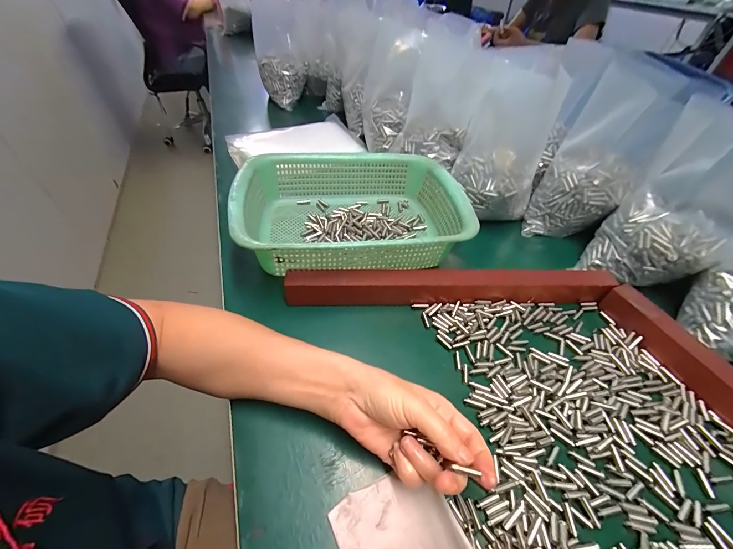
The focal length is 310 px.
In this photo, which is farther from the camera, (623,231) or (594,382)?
(623,231)

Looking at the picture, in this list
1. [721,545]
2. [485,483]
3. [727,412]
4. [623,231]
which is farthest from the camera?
[623,231]

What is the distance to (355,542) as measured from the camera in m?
0.224

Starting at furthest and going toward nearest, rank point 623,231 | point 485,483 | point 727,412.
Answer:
point 623,231
point 727,412
point 485,483

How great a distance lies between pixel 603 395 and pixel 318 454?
28.4 cm

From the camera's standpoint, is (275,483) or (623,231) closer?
(275,483)

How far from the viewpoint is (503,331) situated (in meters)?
0.360

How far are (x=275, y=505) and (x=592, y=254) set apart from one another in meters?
0.478

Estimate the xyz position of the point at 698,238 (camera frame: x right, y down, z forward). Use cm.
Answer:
(38.8, -4.2, 36.2)

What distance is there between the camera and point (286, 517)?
0.234m

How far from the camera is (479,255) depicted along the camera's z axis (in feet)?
1.683

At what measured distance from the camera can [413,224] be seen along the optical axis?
481mm

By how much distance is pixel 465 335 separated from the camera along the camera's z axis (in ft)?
1.163

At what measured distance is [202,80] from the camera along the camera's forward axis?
1.758 metres

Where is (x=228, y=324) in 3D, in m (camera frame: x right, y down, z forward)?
(-0.131, 0.047, 0.294)

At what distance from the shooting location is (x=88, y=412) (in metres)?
0.210

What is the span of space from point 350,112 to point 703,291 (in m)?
0.663

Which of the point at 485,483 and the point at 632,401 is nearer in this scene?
the point at 485,483

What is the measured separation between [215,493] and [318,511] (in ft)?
0.722

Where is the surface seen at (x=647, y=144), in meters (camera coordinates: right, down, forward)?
(0.361, -0.167, 0.399)

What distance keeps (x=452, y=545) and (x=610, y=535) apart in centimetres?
12.3

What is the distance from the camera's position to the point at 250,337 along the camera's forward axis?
285 mm

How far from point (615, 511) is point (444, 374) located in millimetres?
162
